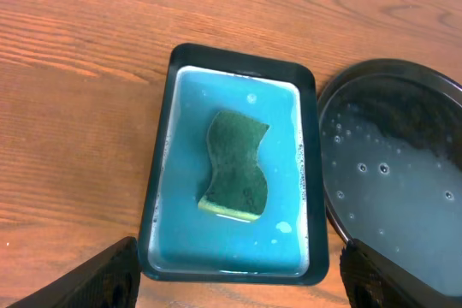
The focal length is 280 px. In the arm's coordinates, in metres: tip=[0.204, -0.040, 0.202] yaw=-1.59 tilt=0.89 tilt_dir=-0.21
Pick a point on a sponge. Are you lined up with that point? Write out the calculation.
Sponge: pixel (238, 165)
Going straight down, the gripper lands at: (192, 267)
Offset right in the image ≈ 0.040 m
Offset up in the image ≈ 0.105 m
Image right, in the arm's axes = (cos(yaw), sin(yaw)) = (cos(-1.59), sin(-1.59)) = (-0.019, -1.000)
Image up, in the arm's axes = (-sin(yaw), cos(yaw)) = (1.000, -0.019)
Move = offset right × image right + offset up × image up = 0.040 × (-0.019, -1.000) + 0.105 × (1.000, -0.019) = (0.104, -0.042) m
New position = tip + move = (0.204, -0.040) + (0.104, -0.042) = (0.308, -0.082) m
Distance to move = √(0.104² + (-0.042)²) = 0.112 m
Lined up (within 0.02 m)? 0.112 ≥ 0.02, so no
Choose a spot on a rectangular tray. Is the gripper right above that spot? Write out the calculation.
Rectangular tray: pixel (158, 172)
Going straight down, the gripper lands at: (192, 267)
Offset right in the image ≈ -0.045 m
Offset up in the image ≈ 0.097 m
Image right, in the arm's axes = (cos(yaw), sin(yaw)) = (cos(-1.59), sin(-1.59)) = (-0.019, -1.000)
Image up, in the arm's axes = (-sin(yaw), cos(yaw)) = (1.000, -0.019)
Move = offset right × image right + offset up × image up = -0.045 × (-0.019, -1.000) + 0.097 × (1.000, -0.019) = (0.098, 0.043) m
New position = tip + move = (0.204, -0.040) + (0.098, 0.043) = (0.302, 0.003) m
Distance to move = √(0.098² + 0.043²) = 0.107 m
Lined up (within 0.02 m)? 0.107 ≥ 0.02, so no
